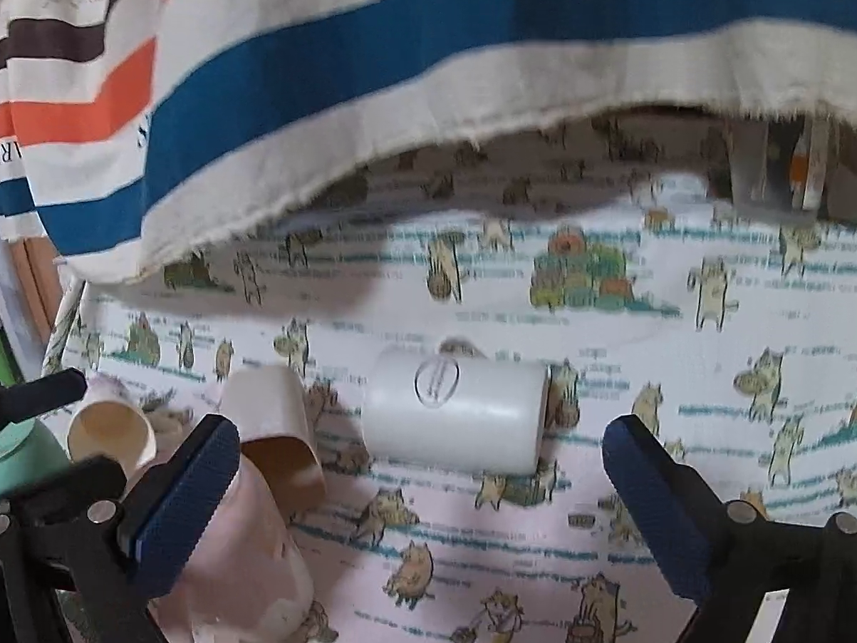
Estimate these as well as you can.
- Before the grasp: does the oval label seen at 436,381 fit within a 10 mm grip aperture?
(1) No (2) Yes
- 1
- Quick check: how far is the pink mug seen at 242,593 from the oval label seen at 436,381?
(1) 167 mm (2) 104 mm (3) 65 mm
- 1
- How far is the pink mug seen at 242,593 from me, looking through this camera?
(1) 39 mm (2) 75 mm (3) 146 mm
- 3
